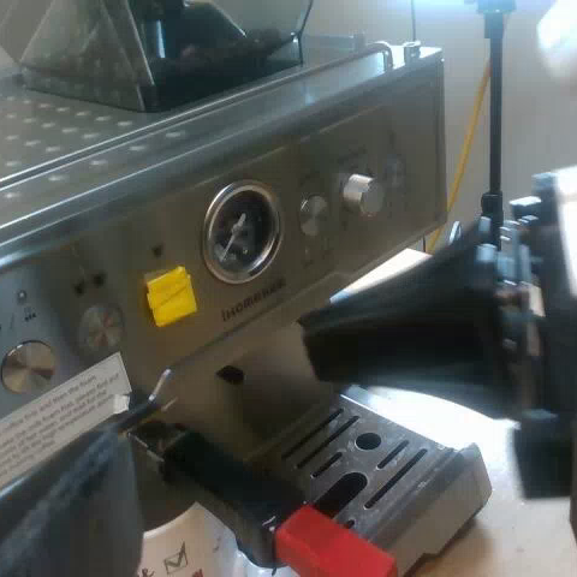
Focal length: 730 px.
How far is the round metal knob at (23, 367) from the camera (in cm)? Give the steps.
Actual size ≈ 1.7 cm
Edge pixels: (1, 367), (54, 367)
Size in pixels = 54 − 1 = 53 px
Depth = focal length × actual size ÷ size in pixels = 730 × 1.7 ÷ 53 = 23.4 cm
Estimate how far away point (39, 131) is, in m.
0.328
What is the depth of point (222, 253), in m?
0.302
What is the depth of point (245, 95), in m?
0.342
